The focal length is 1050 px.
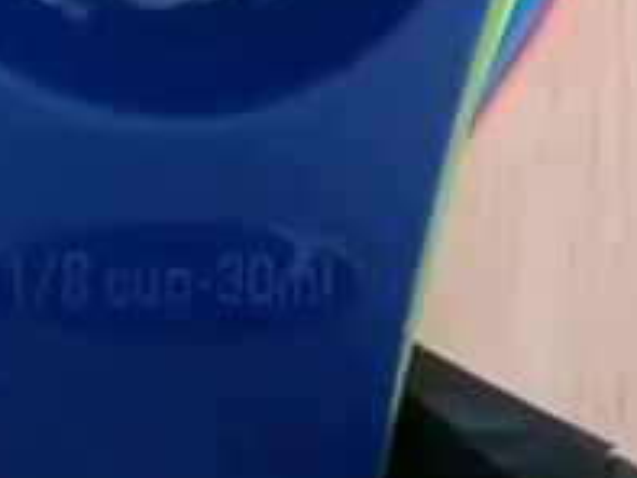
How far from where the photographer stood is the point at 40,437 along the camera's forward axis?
0.083 meters

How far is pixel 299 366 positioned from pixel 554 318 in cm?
8.8

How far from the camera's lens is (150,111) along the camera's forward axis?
7.6 cm

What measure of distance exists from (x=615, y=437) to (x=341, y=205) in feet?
0.338

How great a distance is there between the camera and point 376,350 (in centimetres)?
8.7

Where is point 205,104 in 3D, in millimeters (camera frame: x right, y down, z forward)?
(-8, -10, 77)

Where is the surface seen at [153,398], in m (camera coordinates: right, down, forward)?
(-0.013, 0.013, 0.084)

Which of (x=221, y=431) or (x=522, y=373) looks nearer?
(x=221, y=431)

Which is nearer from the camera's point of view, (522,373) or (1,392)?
(1,392)

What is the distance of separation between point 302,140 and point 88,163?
0.62 inches

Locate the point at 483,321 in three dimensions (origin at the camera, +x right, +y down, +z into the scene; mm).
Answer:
(23, 12, 164)

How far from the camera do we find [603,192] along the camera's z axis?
6.53 inches

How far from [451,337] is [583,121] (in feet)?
0.120

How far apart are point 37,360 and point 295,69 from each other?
30 mm

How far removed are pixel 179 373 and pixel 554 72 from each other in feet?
0.315

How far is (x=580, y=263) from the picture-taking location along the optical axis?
0.545 ft

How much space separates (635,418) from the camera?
17.1cm

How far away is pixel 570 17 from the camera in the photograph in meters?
0.161

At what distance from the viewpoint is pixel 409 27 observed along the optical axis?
78 millimetres

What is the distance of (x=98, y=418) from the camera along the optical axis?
0.084 m

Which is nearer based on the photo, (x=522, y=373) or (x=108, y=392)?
(x=108, y=392)
